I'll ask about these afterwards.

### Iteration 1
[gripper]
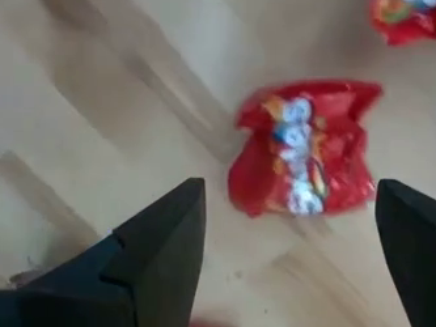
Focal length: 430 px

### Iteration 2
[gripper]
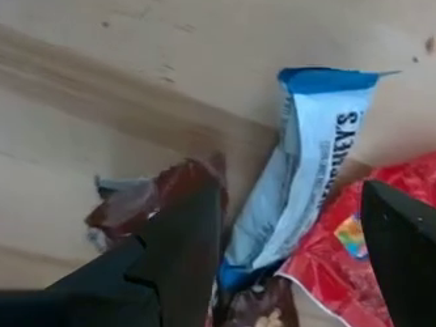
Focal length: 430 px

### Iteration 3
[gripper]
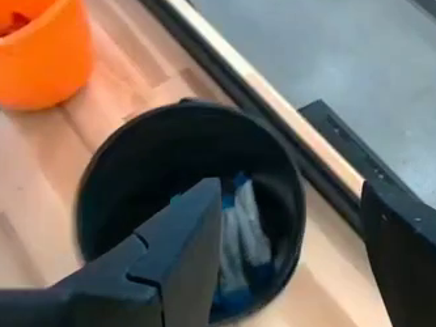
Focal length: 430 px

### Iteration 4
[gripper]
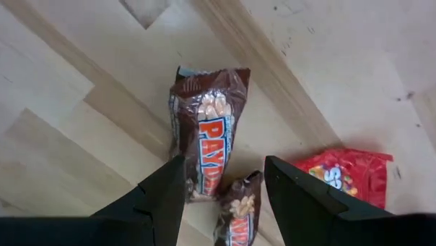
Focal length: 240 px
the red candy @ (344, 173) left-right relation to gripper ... right
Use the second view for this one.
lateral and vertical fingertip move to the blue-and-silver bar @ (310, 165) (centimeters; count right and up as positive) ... [+0.3, +0.3]
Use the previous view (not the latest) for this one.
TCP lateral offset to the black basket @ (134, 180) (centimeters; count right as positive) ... -10.9
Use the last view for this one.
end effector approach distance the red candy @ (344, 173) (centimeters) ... 3.9
